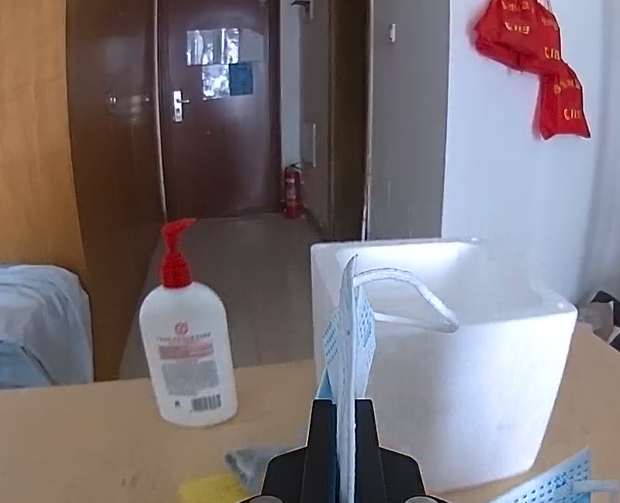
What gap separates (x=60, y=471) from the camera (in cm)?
36.1

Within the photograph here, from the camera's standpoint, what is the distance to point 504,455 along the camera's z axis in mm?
332

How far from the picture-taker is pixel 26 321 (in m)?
1.163

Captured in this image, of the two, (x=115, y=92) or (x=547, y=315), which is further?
(x=115, y=92)

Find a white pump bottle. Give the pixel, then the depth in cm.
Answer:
(186,349), 39.9 cm

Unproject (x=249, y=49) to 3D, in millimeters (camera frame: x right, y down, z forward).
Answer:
(-510, -1669, 3663)

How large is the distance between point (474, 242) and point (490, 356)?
0.567 feet

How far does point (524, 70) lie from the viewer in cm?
145.6

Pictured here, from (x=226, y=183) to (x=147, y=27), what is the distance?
4.865ft

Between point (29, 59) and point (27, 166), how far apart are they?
0.356 m

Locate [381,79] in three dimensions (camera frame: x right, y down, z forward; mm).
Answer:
(315, -789, 2060)

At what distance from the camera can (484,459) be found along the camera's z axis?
33.0 centimetres

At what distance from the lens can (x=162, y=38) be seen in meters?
3.486

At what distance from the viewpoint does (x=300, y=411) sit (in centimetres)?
45.2

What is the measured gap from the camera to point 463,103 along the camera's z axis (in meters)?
1.499

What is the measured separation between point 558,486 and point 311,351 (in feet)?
6.229

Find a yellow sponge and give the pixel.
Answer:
[213,495]

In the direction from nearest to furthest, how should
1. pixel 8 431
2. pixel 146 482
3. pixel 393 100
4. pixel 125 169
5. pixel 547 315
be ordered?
1. pixel 547 315
2. pixel 146 482
3. pixel 8 431
4. pixel 393 100
5. pixel 125 169

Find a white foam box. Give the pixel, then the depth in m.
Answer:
(475,370), 0.295 m

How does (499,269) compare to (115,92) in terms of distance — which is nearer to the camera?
(499,269)
